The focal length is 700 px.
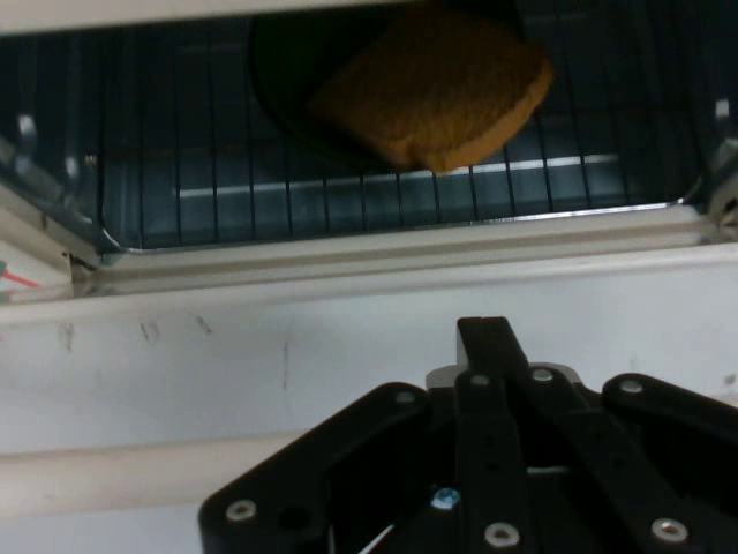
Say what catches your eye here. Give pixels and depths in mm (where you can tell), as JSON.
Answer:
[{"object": "dark dish", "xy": [288, 69], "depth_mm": 429}, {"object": "wire rack", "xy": [346, 174]}, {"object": "pale bar", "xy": [127, 476], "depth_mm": 459}, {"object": "black linkage", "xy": [507, 462]}]

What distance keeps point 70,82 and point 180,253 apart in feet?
0.397

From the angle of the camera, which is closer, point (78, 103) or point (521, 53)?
point (521, 53)

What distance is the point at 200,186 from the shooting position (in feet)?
1.632

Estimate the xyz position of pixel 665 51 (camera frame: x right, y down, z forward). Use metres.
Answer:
(0.201, -0.153, 0.478)

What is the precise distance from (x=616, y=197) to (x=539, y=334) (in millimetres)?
108

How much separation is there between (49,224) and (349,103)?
0.593 feet

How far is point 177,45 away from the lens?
0.525 m

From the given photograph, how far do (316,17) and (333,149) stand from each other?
0.092 m

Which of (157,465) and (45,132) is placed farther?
(157,465)

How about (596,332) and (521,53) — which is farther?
(596,332)

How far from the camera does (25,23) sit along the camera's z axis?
18.7 cm

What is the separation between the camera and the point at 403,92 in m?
0.389

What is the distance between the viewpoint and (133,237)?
0.474m

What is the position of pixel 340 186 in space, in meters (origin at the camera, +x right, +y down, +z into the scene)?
(-0.021, -0.064, 0.496)

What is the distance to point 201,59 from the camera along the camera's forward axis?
52.2cm

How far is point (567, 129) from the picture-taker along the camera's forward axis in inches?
19.55

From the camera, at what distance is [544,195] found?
1.599 feet
